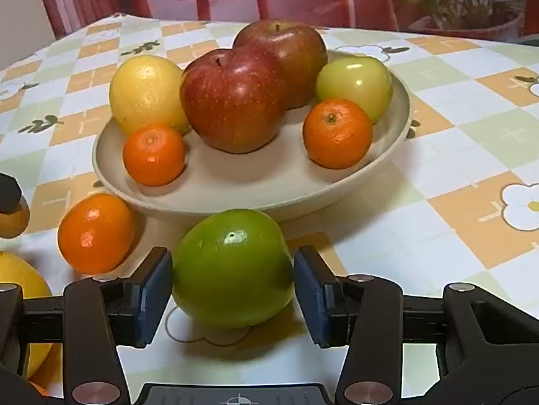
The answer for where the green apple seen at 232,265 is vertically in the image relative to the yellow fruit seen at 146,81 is down.
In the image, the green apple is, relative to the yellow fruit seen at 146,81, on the right.
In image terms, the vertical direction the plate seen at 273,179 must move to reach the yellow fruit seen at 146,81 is up.
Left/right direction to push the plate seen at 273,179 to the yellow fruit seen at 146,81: left.
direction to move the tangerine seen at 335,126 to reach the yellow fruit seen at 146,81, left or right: left
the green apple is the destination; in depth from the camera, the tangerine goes closer
